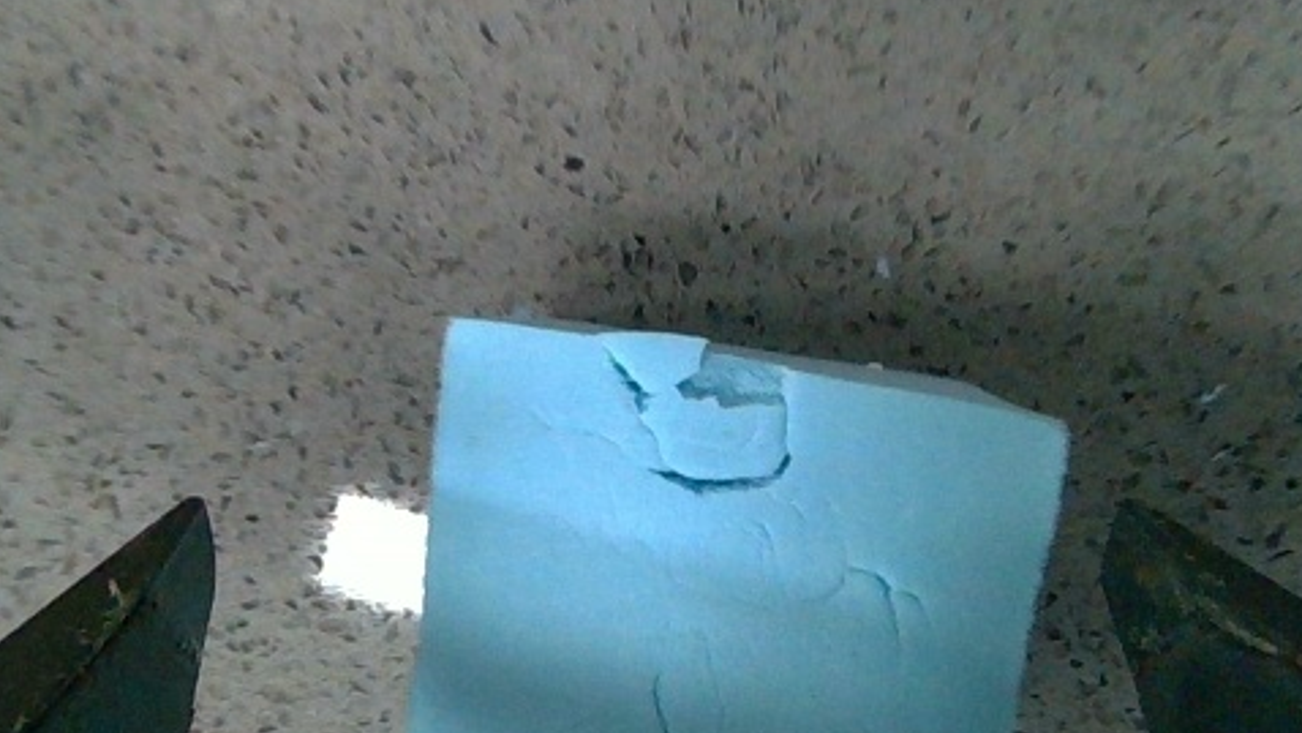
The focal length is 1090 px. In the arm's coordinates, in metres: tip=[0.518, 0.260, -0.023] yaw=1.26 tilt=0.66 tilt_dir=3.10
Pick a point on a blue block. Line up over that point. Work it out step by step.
Blue block: at (731, 579)
Going straight down, the gripper lands at: (637, 526)
Error right in the image ~ 0.009 m
Error up in the image ~ -0.005 m
Image right, in the arm's axes = (cos(yaw), sin(yaw)) = (cos(1.26), sin(1.26)) = (0.306, 0.952)
Image up, in the arm's axes = (-sin(yaw), cos(yaw)) = (-0.952, 0.306)
Move = error right * image right + error up * image up = 0.009 * (0.306, 0.952) + (-0.005) * (-0.952, 0.306) = (0.008, 0.007) m
New position = tip + move = (0.518, 0.260) + (0.008, 0.007) = (0.526, 0.267) m
Distance to move = sqrt(0.008**2 + 0.007**2) = 0.011 m
Lined up before the move (within 0.02 m)? 0.011 < 0.02, so yes
